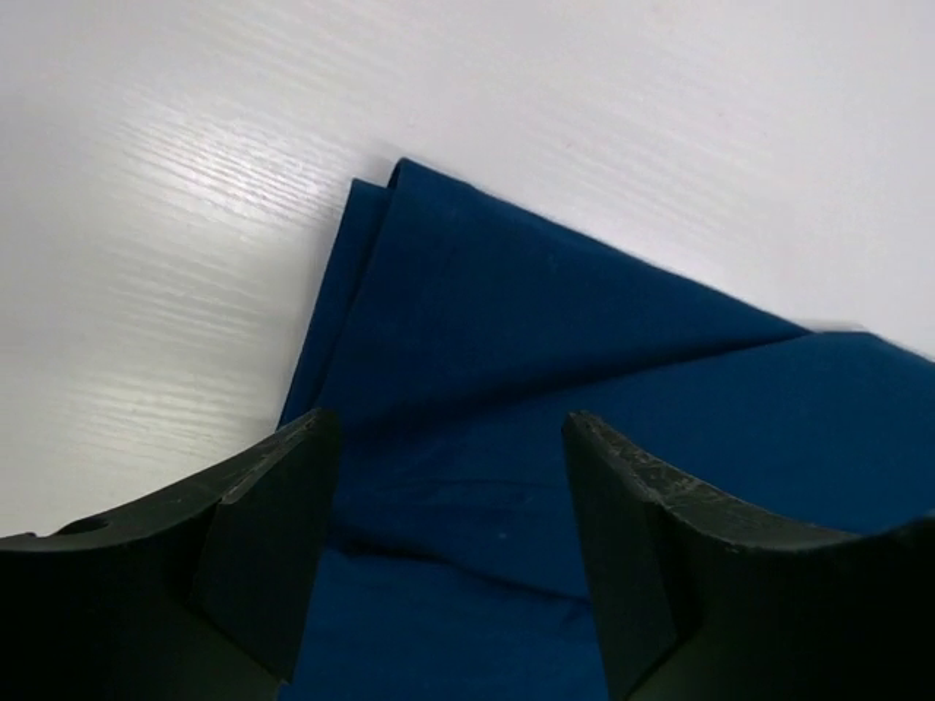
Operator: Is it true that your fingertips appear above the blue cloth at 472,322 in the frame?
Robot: no
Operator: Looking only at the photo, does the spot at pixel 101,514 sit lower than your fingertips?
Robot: yes
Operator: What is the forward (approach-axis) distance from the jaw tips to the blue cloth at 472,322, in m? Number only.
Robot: 0.06
